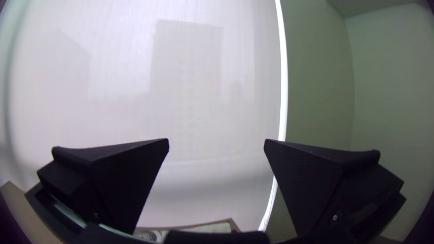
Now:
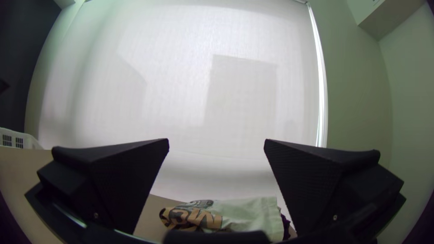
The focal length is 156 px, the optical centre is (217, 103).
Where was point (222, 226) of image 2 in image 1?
out of view
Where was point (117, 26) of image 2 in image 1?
[32, 12]
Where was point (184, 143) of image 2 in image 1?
hidden
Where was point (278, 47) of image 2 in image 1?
[226, 16]
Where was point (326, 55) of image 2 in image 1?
[288, 29]
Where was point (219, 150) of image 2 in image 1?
hidden
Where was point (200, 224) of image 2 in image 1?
out of view
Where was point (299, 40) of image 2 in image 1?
[255, 8]
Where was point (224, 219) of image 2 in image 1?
out of view
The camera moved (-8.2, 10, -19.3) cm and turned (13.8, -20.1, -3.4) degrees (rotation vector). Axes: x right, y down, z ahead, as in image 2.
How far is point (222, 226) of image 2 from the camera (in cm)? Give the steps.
Same point in image 1: out of view, so can't triangulate
Depth by eye ≈ 28.3 cm
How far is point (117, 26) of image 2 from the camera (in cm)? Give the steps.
Same point in image 1: (32, 12)
Lens distortion: too large to triangulate
Depth by eye ≈ 74.1 cm
